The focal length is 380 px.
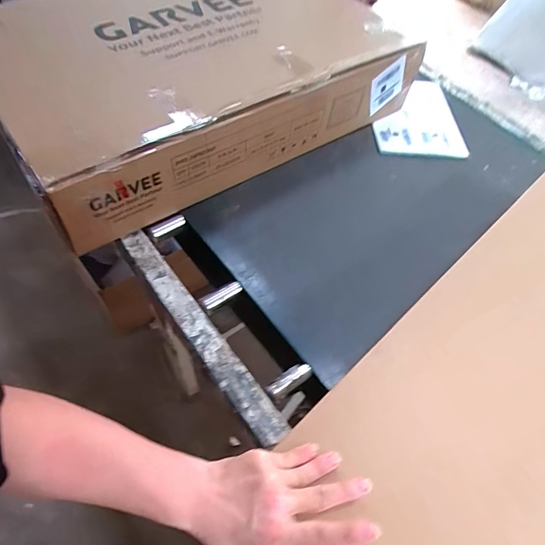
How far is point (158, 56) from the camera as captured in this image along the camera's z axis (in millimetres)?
803

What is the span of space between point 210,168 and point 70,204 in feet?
0.872

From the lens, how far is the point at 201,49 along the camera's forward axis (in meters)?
0.803

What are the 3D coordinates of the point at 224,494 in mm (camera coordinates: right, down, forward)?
(-43, 197, 315)

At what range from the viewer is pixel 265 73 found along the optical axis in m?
1.021

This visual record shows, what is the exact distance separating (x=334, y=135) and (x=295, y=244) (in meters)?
0.357

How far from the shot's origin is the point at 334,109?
2.798ft

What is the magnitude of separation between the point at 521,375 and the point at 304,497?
307 millimetres

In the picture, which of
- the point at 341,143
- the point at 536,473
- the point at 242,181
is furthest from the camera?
the point at 341,143

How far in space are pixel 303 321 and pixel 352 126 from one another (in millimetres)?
525

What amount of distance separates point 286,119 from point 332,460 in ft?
2.099

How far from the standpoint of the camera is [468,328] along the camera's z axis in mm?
478

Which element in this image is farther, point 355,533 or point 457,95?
point 457,95

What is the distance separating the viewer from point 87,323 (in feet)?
4.755

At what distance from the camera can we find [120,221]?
26.94 inches

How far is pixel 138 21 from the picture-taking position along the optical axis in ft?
2.508

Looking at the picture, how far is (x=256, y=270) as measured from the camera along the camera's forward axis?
691mm

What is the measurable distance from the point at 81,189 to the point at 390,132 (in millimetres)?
733

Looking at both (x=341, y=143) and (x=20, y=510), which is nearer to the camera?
(x=341, y=143)

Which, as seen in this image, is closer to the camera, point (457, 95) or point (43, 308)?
point (457, 95)

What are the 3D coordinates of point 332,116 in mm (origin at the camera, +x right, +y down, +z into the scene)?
(126, -336, 866)

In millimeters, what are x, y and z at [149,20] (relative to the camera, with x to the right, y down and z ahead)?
(-233, -469, 741)

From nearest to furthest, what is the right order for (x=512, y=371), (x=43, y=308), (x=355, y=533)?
(x=355, y=533), (x=512, y=371), (x=43, y=308)
